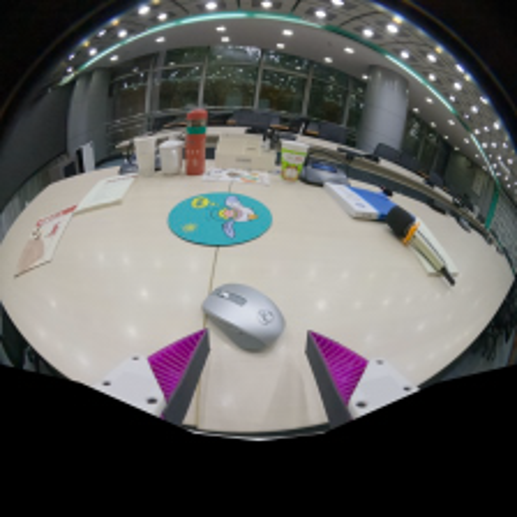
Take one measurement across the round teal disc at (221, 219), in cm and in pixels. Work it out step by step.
True size ≈ 21.3 cm
Edge pixels: (169, 219), (271, 219)
Size in pixels = 271 - 169 = 102 px
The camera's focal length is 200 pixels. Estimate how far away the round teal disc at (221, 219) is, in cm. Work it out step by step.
Depth = focal length · true size / size in pixels = 200 · 21.3 / 102 = 41.8 cm
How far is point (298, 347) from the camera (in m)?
0.216
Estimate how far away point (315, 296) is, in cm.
27.9
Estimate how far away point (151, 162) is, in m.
0.554
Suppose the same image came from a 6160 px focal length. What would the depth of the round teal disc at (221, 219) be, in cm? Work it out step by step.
Depth = focal length · true size / size in pixels = 6160 · 21.3 / 102 = 1286.4 cm
